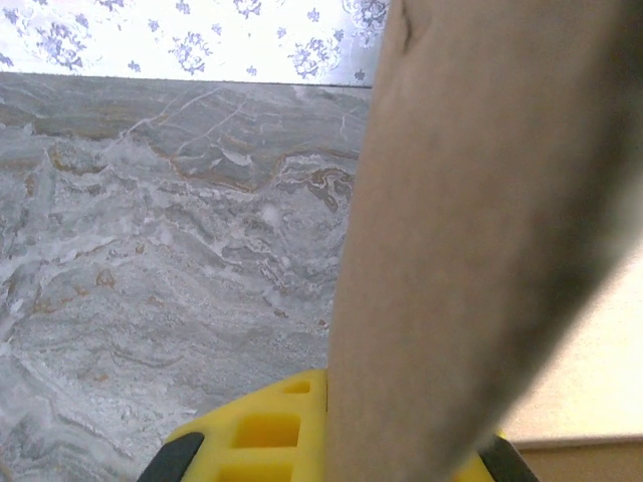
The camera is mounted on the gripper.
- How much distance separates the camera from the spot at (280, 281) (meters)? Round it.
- 0.32 m
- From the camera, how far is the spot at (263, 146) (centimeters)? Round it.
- 39 cm
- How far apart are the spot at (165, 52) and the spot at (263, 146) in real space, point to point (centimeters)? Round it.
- 13 cm
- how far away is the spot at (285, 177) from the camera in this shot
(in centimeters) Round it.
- 37 cm
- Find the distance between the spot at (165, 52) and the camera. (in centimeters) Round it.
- 38 cm
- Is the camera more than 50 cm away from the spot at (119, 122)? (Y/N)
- N
